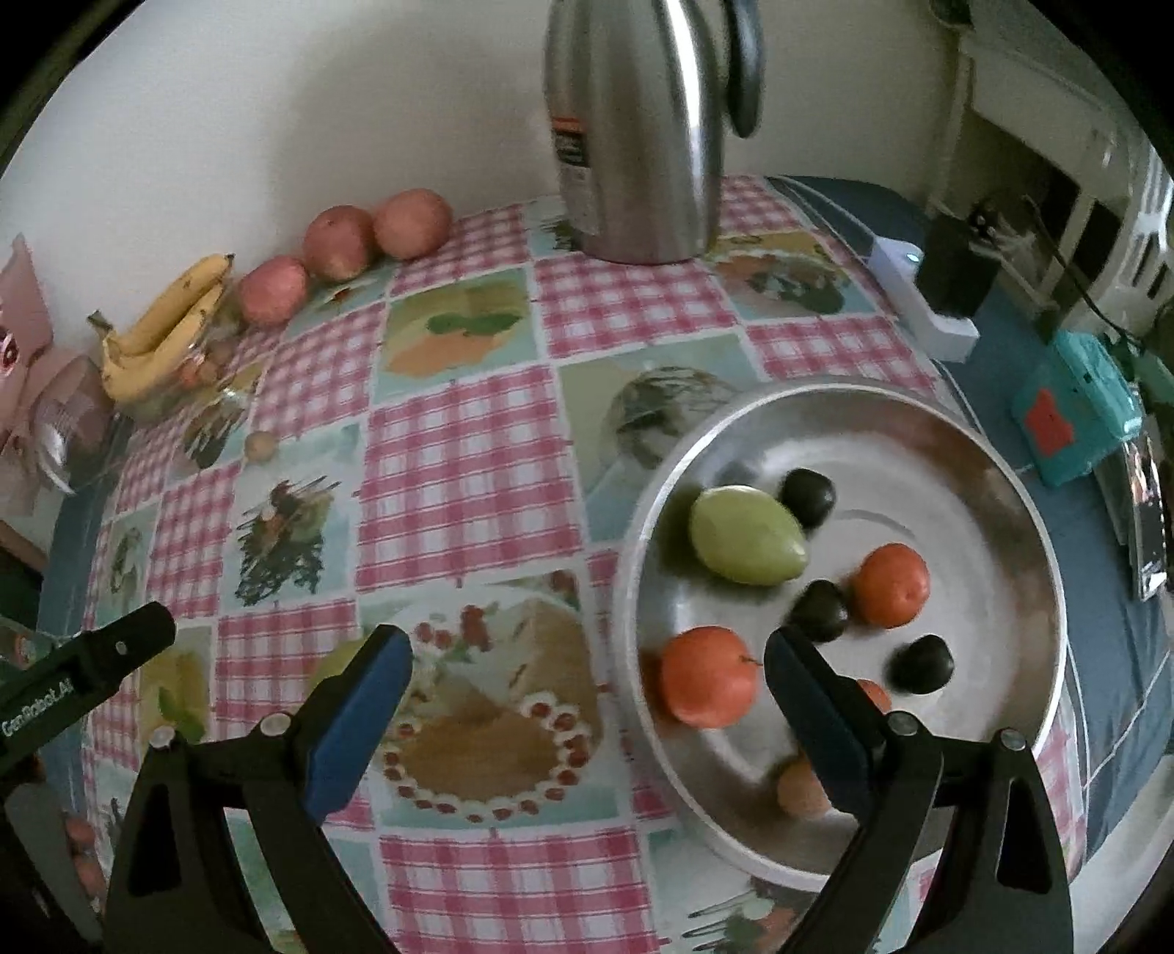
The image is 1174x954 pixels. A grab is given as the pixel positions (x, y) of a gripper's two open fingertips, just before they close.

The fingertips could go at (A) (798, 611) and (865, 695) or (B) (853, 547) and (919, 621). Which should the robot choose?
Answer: B

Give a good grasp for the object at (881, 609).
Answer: [[852, 540], [903, 649]]

